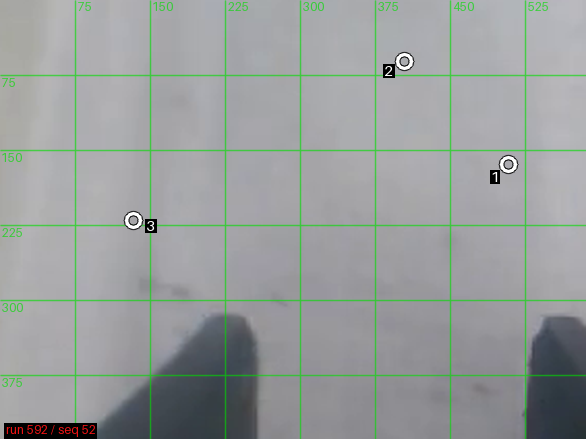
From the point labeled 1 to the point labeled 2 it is 4.8 centimetres.
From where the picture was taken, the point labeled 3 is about 32.7 centimetres away.
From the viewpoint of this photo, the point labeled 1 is 32.2 centimetres away.
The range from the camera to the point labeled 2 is 33.0 centimetres.
